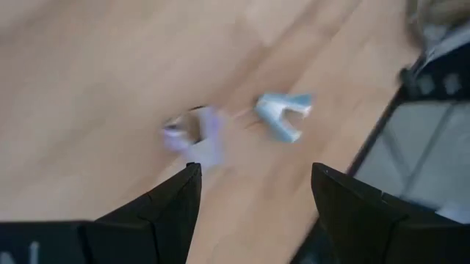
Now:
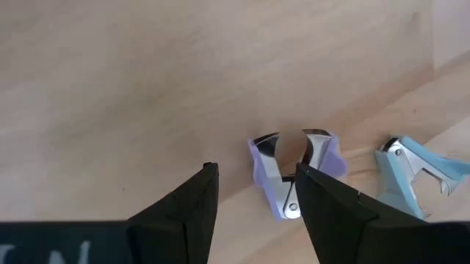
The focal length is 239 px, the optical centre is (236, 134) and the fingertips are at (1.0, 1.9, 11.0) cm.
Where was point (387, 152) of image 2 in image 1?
[256, 107]
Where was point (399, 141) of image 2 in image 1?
[261, 97]
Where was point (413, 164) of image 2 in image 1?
[275, 108]
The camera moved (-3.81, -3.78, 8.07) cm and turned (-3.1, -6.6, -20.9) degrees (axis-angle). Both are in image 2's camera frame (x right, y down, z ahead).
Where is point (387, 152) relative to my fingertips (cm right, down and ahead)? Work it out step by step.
Match in image 1: (256, 107)
Lens distortion: small
Corrected for the turn = (256, 107) rotated by (3.1, 6.6, 20.9) degrees = (295, 108)
Shift in x = 295 − 387 = -92 px
Pixels from centre = 295 − 236 = 59 px
Depth = (focal length × move right − pixels from centre × move ahead) ÷ shift = (239 × (-3.81) − 59 × 8.07) ÷ (-92) = (-910.59 − 476.13) ÷ (-92) = -1386.72 ÷ (-92) = 15.1 cm
Right of the camera = (x − centre x) × depth ÷ focal length = (387 − 236) × 15.1 ÷ 239 = 9.5 cm
Down from the camera = (y − centre y) × depth ÷ focal length = (152 − 134) × 15.1 ÷ 239 = 1.1 cm
Offset = (right, down, depth) − fingertips = (9.5, 1.1, 15.1) − (1.0, 1.9, 11.0) = (8.5, -0.8, 4.1) cm
Between the fingers? no
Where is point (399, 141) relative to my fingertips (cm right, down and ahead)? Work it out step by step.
Match in image 1: (261, 97)
Lens distortion: small
Corrected for the turn = (261, 97) rotated by (3.1, 6.6, 20.9) degrees = (303, 100)
Shift in x = 303 − 399 = -96 px
Pixels from centre = 303 − 236 = 67 px
Depth = (focal length × move right − pixels from centre × move ahead) ÷ shift = (239 × (-3.81) − 67 × 8.07) ÷ (-96) = (-910.59 − 540.69) ÷ (-96) = -1451.28 ÷ (-96) = 15.1 cm
Right of the camera ≈ 10.5 cm
Down from the camera ≈ 0.4 cm
Offset = (right, down, depth) − fingertips = (10.5, 0.4, 15.1) − (1.0, 1.9, 11.0) = (9.5, -1.5, 4.1) cm
Between the fingers? no
